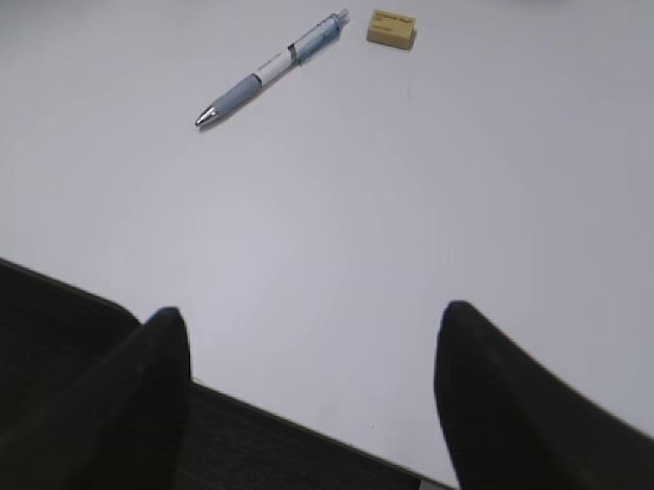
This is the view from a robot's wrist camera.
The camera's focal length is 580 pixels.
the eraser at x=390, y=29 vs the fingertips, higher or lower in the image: Higher
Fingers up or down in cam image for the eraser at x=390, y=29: Up
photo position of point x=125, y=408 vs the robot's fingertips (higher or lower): Lower
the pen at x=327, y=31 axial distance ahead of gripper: 34.7 cm
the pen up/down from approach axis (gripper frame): Up by 2.6 cm
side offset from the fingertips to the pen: Right by 1.4 cm
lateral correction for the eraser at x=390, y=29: Right
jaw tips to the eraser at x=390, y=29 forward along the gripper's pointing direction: 34.5 cm
